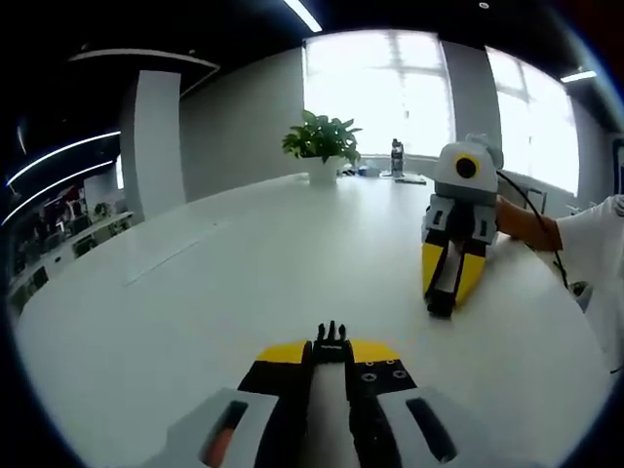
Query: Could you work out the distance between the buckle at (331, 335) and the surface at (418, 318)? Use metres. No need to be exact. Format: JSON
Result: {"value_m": 0.07}
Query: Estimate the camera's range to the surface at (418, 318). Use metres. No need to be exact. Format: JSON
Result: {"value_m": 0.14}
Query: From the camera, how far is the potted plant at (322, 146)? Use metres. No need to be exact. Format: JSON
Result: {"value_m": 0.86}
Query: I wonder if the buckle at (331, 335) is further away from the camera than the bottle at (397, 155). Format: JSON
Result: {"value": false}
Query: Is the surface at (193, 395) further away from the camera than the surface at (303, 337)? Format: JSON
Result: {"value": false}
